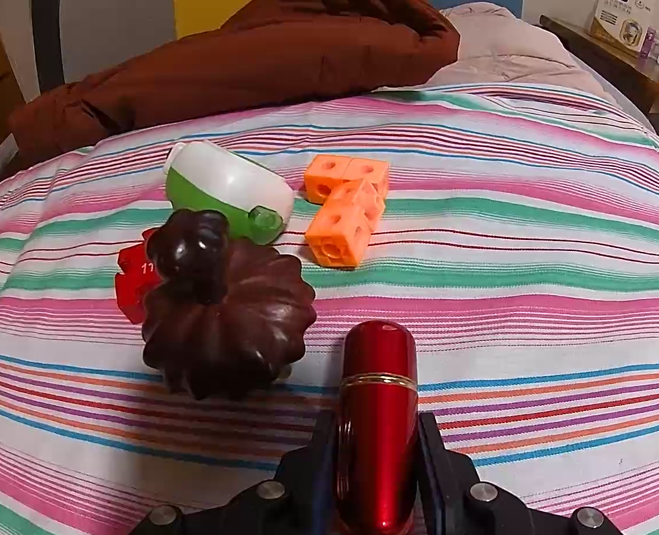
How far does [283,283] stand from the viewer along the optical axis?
0.391 ft

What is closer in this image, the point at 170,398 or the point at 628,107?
the point at 170,398

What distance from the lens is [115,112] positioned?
0.904 ft

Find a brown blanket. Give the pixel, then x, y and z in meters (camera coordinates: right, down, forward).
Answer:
(273,57), at (-0.045, -0.158, 0.231)

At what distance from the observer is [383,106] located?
0.25m

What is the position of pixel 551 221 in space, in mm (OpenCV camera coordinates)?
(123, -31, 172)

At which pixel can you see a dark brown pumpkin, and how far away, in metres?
(227, 318), 0.106 metres

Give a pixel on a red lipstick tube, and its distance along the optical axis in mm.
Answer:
[377,418], 97 mm

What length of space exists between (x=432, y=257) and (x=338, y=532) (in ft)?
0.40

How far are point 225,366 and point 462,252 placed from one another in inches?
4.61

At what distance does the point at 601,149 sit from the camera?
226 mm

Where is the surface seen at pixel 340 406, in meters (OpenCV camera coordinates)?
(0.003, 0.044, 0.107)

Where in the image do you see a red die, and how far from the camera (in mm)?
(137, 277), 147 mm

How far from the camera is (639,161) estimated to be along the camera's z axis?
218 millimetres

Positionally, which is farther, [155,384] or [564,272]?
[564,272]

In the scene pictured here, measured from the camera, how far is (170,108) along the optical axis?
0.26 metres

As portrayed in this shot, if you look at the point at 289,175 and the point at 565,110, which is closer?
the point at 289,175

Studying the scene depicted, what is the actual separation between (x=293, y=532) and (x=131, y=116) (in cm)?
34.0

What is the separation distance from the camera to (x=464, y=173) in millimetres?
199

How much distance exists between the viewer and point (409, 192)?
0.620ft

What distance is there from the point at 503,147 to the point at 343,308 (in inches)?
6.65
